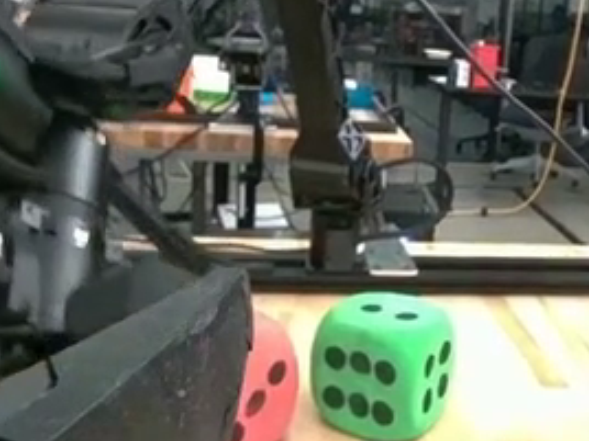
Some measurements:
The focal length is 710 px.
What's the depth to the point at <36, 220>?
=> approximately 32.9 centimetres
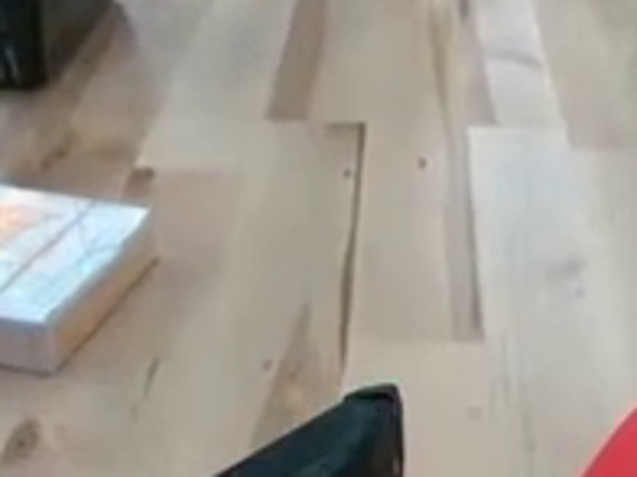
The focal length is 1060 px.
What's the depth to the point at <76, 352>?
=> approximately 34.7 centimetres
